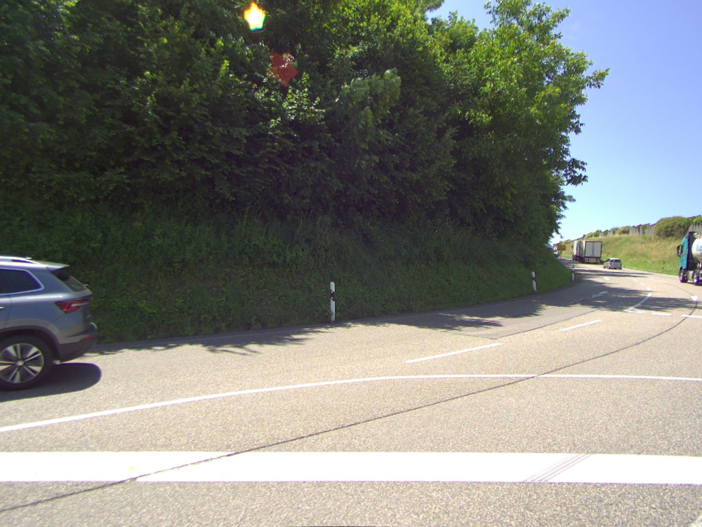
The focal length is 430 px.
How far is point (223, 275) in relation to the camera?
1167 centimetres

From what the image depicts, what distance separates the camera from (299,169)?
13.8 metres

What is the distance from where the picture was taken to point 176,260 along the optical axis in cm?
1097

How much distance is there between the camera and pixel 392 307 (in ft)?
45.2

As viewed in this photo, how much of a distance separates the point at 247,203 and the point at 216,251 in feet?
6.89

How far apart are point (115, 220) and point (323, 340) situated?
6.56 meters

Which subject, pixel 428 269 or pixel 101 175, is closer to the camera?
pixel 101 175

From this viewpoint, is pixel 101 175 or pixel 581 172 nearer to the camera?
pixel 101 175

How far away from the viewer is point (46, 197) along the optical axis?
1065cm

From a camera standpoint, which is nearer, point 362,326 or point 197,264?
point 362,326

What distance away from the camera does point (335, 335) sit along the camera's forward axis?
8.97m

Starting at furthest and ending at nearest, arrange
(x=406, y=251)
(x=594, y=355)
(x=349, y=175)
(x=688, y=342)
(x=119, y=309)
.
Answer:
1. (x=406, y=251)
2. (x=349, y=175)
3. (x=688, y=342)
4. (x=594, y=355)
5. (x=119, y=309)

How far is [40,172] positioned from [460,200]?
1794 cm

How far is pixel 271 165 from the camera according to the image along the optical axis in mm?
13904

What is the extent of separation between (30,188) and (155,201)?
9.49 feet

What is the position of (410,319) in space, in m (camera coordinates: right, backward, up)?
(1.56, -11.44, -1.43)

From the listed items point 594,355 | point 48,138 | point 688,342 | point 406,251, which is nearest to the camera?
point 594,355

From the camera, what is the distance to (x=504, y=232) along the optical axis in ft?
94.7

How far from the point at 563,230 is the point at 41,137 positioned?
2144 inches

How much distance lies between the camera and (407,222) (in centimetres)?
1871

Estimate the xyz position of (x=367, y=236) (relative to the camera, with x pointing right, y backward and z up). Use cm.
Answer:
(61, -1617, 98)

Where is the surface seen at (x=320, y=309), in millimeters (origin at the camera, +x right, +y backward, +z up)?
(-875, -12048, -1246)

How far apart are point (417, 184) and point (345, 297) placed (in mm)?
7213
